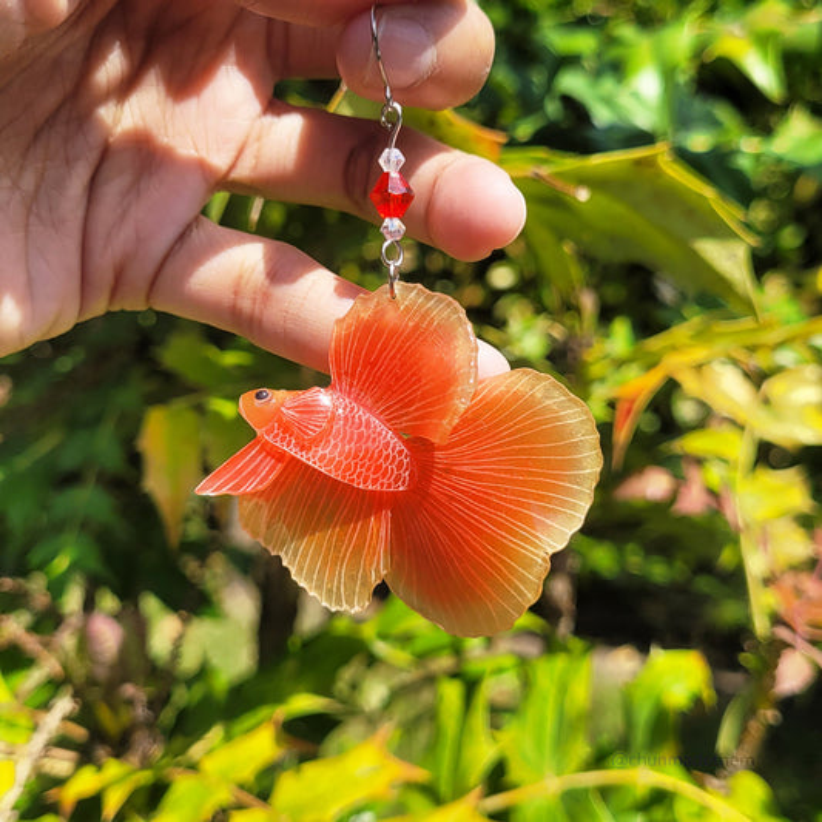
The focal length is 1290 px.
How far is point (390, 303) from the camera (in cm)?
21.1
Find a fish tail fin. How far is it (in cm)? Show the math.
Location: (494, 505)
Edges: (432, 619), (559, 384)
Apparent size = sqrt((559 - 432)**2 + (619 - 384)**2) = 267 px
Physical size ~ 4.4 cm
Depth = focal length * physical size / apparent size = 1290 * 4.4 / 267 = 21.3 cm
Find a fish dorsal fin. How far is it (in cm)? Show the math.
Location: (406, 360)
Edges: (357, 299), (457, 418)
Apparent size = sqrt((457 - 357)**2 + (418 - 299)**2) = 155 px
Physical size ~ 2.6 cm
Depth = focal length * physical size / apparent size = 1290 * 2.6 / 155 = 21.6 cm
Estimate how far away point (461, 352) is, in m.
0.208
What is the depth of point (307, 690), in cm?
31.3
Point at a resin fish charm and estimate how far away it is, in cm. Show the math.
Location: (417, 471)
Edges: (253, 440), (589, 501)
Apparent size = sqrt((589 - 253)**2 + (501 - 440)**2) = 341 px
Physical size ~ 5.7 cm
Depth = focal length * physical size / apparent size = 1290 * 5.7 / 341 = 21.6 cm
